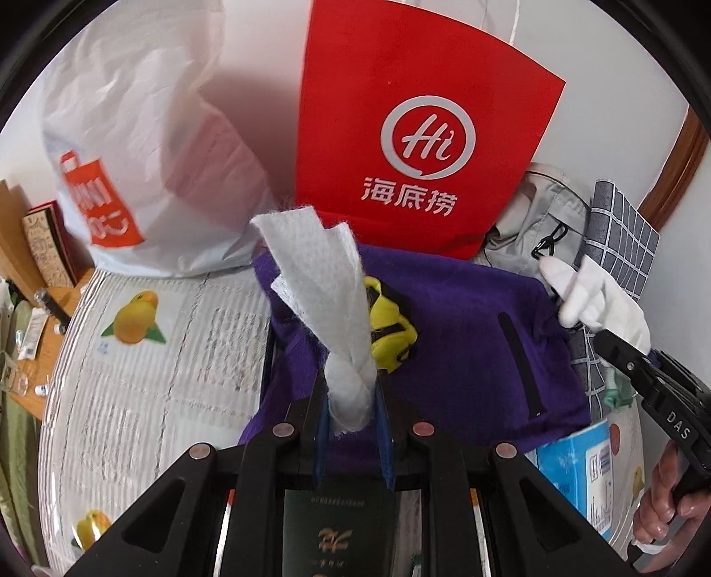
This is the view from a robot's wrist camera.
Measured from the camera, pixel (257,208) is 9.8 inches away.
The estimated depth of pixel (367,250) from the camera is 10.7 inches.
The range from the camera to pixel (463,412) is 9.0 inches.
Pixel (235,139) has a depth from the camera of 7.3 inches.
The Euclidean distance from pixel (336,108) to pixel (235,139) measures 3.5 inches.
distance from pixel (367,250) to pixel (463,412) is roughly 7.3 inches
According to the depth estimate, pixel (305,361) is 8.7 inches from the camera.
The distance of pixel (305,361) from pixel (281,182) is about 7.7 inches.
